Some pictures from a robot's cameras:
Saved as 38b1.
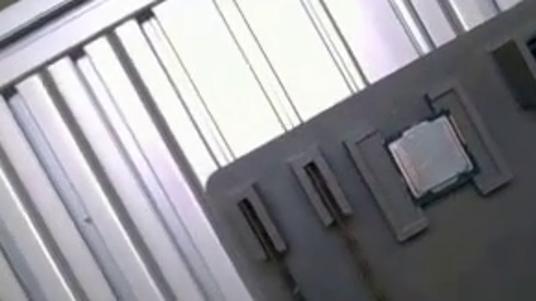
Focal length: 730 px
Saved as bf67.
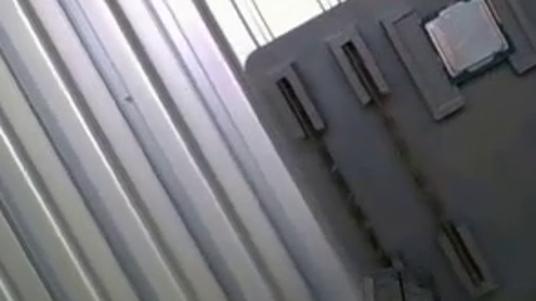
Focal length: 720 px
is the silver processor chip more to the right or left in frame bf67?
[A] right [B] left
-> A
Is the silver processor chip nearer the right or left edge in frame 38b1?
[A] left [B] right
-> B
